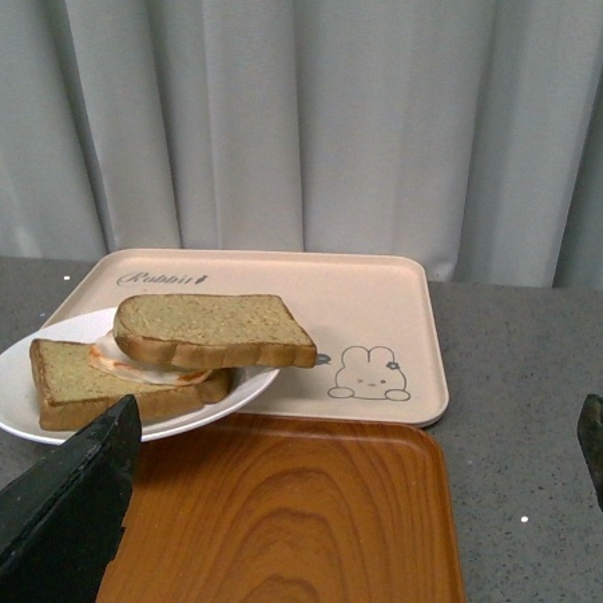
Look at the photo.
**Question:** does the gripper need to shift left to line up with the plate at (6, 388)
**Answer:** Yes.

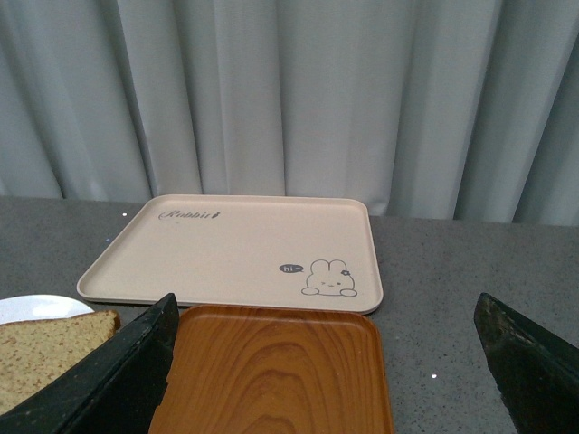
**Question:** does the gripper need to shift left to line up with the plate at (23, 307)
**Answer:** Yes.

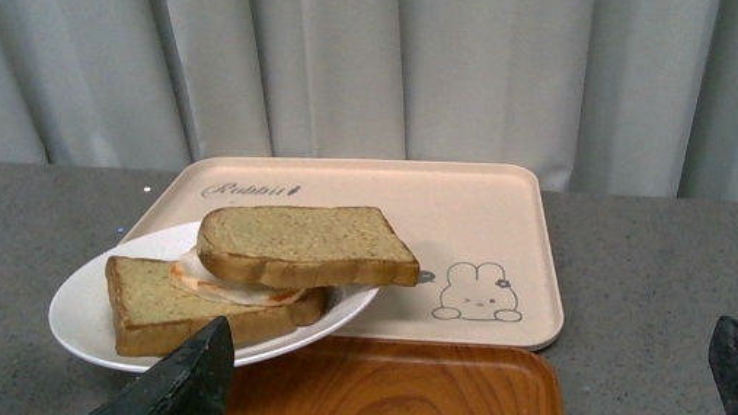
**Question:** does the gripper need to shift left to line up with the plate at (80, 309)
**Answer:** Yes.

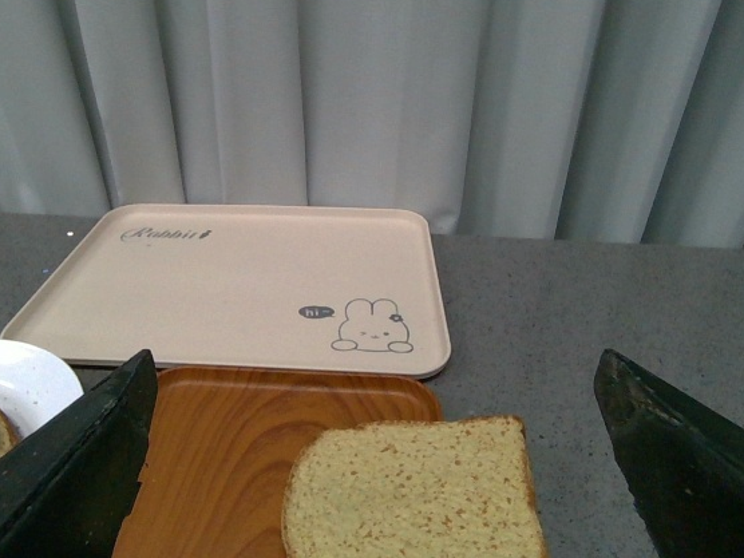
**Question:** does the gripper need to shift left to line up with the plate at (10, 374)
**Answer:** Yes.

